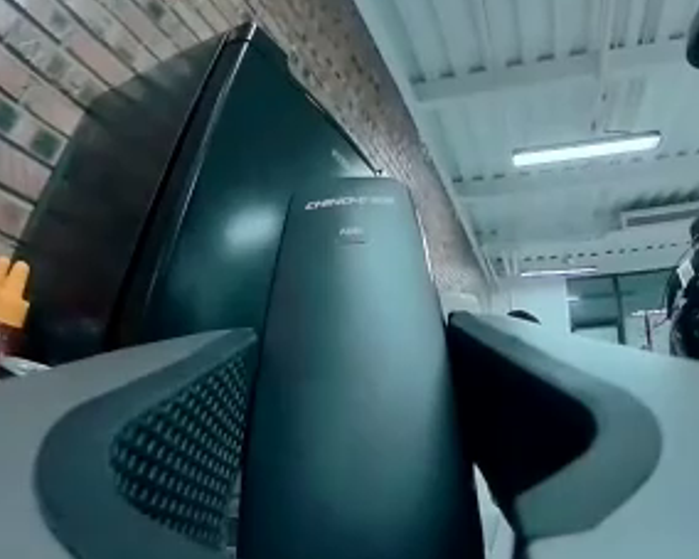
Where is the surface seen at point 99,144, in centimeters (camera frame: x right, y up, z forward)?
(-33.0, 15.4, 40.9)

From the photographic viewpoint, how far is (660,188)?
136.22 inches

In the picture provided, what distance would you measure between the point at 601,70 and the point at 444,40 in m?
1.119

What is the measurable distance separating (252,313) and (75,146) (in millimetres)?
398

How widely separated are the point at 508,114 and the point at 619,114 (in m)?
0.987

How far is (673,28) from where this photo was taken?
1604 millimetres

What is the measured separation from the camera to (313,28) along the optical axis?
44.75 inches

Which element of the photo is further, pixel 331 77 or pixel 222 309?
pixel 331 77

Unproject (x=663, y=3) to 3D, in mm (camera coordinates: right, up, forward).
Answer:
(2024, 1521, 1446)

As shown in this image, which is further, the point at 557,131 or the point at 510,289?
the point at 510,289

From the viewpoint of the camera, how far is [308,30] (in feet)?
3.641

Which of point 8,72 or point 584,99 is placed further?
point 584,99

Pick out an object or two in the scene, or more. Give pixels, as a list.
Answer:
- handset [340,506]

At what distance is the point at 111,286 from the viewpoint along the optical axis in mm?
286

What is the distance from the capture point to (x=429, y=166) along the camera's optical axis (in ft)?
9.177

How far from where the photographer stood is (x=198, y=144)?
298 mm

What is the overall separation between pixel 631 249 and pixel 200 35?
6.112 m

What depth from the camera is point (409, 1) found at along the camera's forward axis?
1825 millimetres
